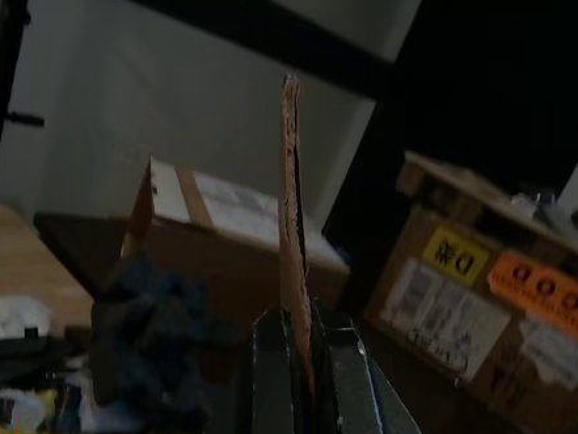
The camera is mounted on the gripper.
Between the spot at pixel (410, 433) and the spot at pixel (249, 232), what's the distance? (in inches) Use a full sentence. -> The real-world distance between the spot at pixel (410, 433) and the spot at pixel (249, 232) is approximately 18 in.
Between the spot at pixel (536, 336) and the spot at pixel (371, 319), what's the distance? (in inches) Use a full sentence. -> The real-world distance between the spot at pixel (536, 336) and the spot at pixel (371, 319) is approximately 9 in.
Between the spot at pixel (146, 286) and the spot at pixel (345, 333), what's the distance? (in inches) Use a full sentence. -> The real-world distance between the spot at pixel (146, 286) and the spot at pixel (345, 333) is approximately 10 in.
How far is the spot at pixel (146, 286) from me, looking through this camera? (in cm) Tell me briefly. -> The depth of the spot at pixel (146, 286) is 31 cm.
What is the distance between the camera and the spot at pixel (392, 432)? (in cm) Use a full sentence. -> In this image, the depth of the spot at pixel (392, 432) is roughly 7 cm.
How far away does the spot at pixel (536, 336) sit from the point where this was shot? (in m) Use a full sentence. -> From the lens, the spot at pixel (536, 336) is about 0.66 m away.
